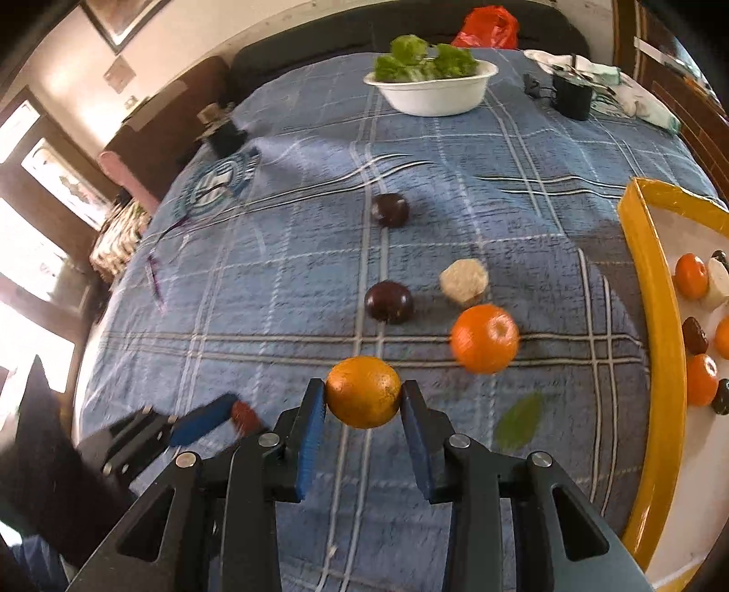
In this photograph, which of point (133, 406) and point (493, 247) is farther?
point (133, 406)

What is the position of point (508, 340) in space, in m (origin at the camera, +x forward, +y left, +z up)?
(0.125, -0.074, -0.013)

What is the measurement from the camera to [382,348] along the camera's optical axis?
172 mm

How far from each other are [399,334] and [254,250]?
0.157 m

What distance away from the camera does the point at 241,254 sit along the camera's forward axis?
245mm

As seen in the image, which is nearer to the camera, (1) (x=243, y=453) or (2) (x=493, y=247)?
(1) (x=243, y=453)

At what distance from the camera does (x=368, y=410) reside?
0.353ft

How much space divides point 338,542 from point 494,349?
144 millimetres

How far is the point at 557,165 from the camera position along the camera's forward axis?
18.2 cm

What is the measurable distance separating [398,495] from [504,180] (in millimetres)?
246

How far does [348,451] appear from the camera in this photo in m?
0.151

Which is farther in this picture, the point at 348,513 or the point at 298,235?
the point at 298,235

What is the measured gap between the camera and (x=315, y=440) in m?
0.090

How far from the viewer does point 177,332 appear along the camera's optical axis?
0.767 ft

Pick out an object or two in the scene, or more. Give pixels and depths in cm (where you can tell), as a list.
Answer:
- small black cup [571, 96]
- red plastic bag [490, 27]
- blue plaid cloth [291, 283]: 21.2 cm
- yellow-rimmed tray [656, 328]
- brighter orange tangerine [484, 338]: 12.9 cm
- round yellow-orange citrus fruit [363, 391]: 10.8 cm

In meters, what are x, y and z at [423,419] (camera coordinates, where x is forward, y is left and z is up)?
(0.090, -0.022, -0.036)

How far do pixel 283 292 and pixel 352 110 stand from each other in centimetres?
28.0

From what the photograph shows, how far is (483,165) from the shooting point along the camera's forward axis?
8.10 inches
